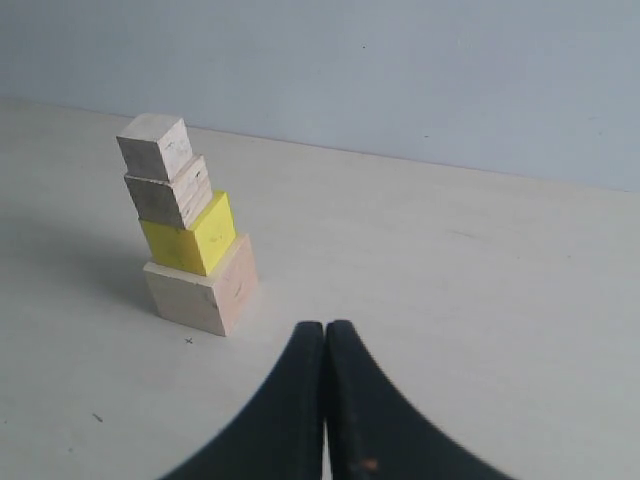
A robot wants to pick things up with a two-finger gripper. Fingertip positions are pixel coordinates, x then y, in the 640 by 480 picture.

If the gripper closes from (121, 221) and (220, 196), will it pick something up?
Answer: No

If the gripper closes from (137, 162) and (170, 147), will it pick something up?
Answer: No

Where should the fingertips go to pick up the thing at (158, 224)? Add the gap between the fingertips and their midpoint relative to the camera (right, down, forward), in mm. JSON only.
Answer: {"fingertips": [[111, 165], [202, 141]], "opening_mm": 76, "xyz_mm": [-136, -58, 421]}

